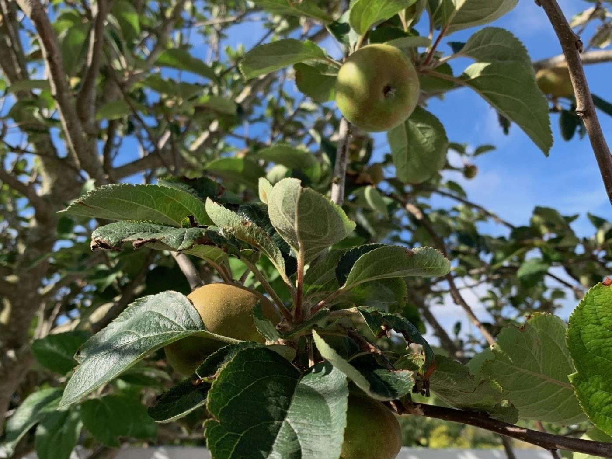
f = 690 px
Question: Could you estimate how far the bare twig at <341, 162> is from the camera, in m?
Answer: It's 0.444 m away.

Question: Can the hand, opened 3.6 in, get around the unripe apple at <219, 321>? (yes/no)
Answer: yes

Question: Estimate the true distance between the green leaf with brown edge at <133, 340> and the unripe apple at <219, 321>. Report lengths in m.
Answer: I'd say 0.042 m.

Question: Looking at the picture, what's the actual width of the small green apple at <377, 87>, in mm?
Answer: My estimate is 55 mm.

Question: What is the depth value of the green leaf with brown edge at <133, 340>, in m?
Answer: Maybe 0.319 m.

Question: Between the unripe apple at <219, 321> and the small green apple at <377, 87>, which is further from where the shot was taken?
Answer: Probably the small green apple.

